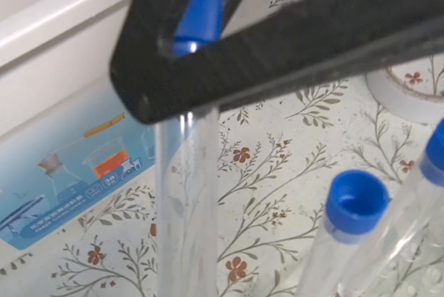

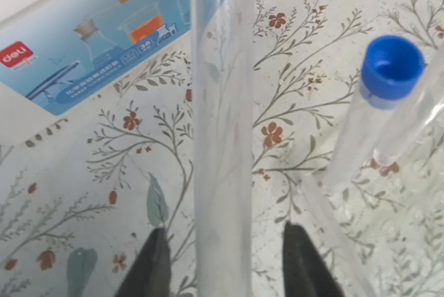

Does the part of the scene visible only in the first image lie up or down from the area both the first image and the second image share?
up
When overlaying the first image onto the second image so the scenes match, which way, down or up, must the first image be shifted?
up
